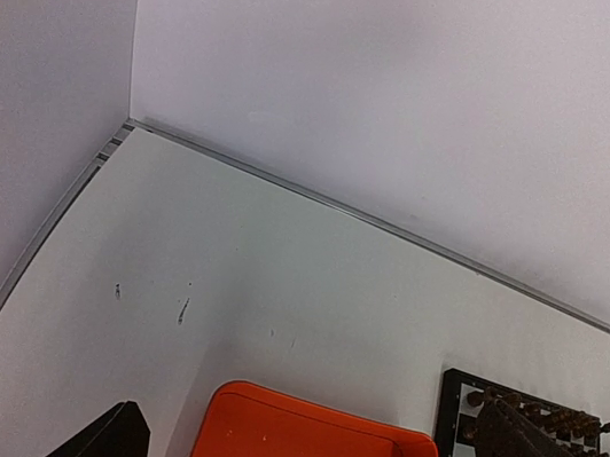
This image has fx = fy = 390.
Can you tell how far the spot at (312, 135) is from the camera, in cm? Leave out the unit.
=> 42.6
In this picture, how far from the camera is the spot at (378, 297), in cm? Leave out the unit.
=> 41.0
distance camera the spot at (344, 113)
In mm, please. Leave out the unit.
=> 397
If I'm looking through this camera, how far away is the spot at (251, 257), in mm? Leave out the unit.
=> 387
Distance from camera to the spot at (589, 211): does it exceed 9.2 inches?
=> yes
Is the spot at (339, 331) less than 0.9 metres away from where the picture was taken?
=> yes
